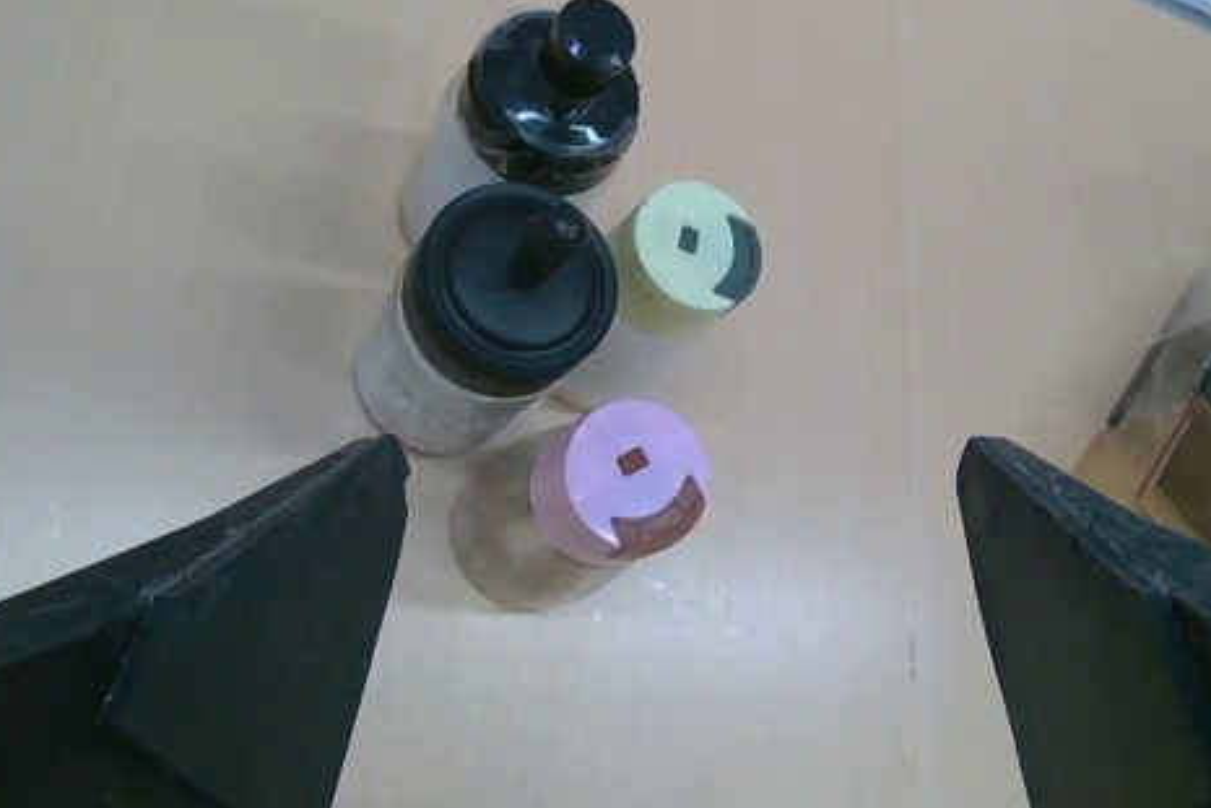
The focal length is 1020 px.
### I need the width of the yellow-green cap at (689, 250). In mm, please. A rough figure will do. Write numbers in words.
fifty-four millimetres

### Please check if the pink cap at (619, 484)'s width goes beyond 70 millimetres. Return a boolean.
false

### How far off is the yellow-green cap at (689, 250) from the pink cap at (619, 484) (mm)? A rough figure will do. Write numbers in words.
eighty-two millimetres

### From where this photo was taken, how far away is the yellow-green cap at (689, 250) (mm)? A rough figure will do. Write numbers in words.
three hundred thirty-three millimetres

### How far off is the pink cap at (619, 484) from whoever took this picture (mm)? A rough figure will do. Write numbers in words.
two hundred ninety-eight millimetres

